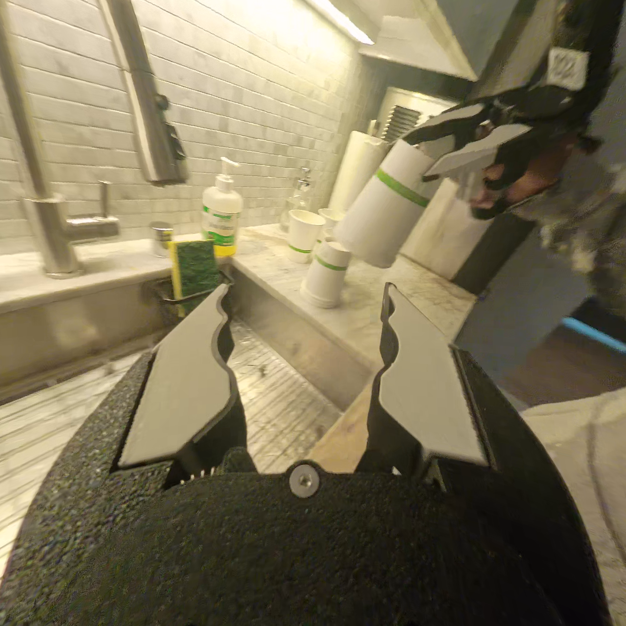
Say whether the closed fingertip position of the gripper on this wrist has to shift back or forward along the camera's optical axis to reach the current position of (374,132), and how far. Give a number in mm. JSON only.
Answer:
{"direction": "forward", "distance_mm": 629}

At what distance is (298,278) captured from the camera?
0.618 metres

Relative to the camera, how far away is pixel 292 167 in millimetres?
767

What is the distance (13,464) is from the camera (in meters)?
0.357

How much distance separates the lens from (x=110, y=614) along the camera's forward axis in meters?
0.037

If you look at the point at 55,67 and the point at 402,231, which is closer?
the point at 402,231

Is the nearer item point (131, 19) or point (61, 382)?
point (131, 19)

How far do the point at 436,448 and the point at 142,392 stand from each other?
7.8 centimetres

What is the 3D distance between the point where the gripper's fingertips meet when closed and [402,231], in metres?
0.182

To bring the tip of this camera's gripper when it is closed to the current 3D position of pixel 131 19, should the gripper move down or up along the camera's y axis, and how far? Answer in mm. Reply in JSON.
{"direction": "up", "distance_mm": 221}

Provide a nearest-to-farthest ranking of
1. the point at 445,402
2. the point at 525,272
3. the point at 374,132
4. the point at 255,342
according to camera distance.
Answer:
the point at 445,402 → the point at 255,342 → the point at 374,132 → the point at 525,272

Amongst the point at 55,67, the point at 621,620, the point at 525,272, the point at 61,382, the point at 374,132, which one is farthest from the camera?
the point at 525,272

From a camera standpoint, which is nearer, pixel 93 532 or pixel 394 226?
pixel 93 532

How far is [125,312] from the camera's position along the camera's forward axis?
19.61 inches

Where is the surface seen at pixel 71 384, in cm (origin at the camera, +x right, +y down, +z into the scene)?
(-42.1, 12.4, 45.8)

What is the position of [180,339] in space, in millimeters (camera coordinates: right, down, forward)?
(-48, 10, 94)

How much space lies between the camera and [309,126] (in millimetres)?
729

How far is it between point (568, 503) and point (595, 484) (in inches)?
5.95

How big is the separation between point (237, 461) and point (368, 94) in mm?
1084

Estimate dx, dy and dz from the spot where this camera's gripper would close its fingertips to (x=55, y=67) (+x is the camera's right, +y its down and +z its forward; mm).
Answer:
(-344, -313, 198)

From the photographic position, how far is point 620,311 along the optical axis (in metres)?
0.305

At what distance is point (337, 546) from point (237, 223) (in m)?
0.605

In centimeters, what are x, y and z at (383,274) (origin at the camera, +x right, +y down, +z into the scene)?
(21.0, -11.6, 78.1)

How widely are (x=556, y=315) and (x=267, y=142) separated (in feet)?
5.913

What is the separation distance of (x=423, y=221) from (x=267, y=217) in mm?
510

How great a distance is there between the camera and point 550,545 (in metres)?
0.047

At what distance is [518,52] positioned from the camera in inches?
30.99
